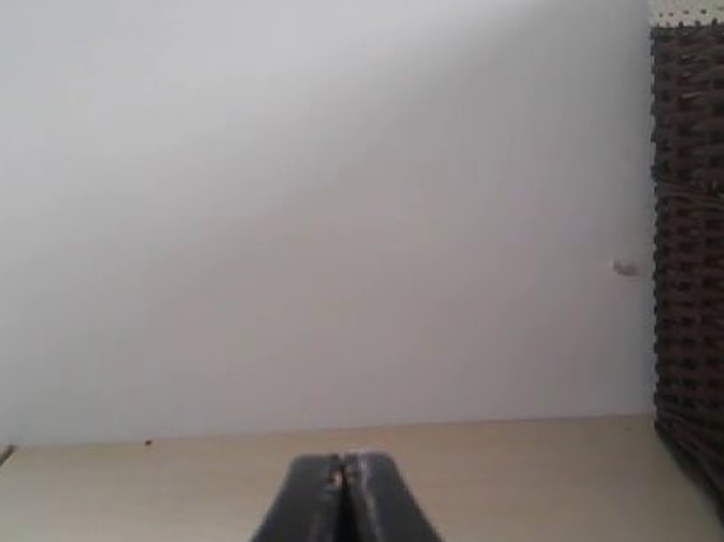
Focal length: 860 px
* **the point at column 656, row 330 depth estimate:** 0.626m
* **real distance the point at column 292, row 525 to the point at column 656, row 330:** 0.577m
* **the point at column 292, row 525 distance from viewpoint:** 0.093m
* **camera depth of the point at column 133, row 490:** 0.608m
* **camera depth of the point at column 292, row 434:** 0.681m
